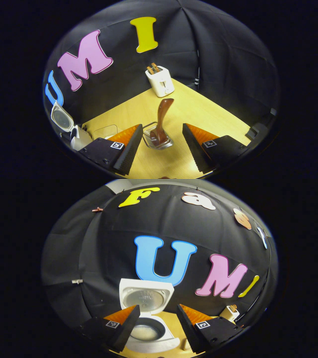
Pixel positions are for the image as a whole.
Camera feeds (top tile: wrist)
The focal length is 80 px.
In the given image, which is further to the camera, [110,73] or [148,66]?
[148,66]

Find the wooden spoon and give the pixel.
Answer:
(161, 119)

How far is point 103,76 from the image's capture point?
0.393 m

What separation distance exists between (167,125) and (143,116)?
0.161 metres

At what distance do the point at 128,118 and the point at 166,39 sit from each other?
640 millimetres

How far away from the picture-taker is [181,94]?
0.464 metres

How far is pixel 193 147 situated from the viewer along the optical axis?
73 millimetres

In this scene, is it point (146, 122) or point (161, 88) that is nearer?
point (146, 122)

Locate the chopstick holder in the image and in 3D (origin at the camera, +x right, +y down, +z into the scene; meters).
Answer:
(169, 144), at (0.031, 0.177, 0.191)

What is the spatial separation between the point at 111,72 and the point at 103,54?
0.471 ft

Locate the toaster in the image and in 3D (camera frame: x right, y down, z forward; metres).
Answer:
(160, 80), at (0.007, -0.070, 0.427)

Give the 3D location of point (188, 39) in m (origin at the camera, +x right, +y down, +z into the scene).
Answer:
(0.219, -0.444, 0.437)

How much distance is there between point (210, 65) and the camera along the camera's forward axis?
0.455m

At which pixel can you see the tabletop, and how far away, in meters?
[198, 111], 0.322 meters

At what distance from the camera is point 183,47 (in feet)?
1.605

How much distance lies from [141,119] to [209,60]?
616mm

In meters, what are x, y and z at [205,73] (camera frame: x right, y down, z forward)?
(0.354, -0.159, 0.532)

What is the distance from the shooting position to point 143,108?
0.475 meters

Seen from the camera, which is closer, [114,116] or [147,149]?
[147,149]

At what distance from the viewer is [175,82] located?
585 mm

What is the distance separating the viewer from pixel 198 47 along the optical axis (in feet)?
1.448
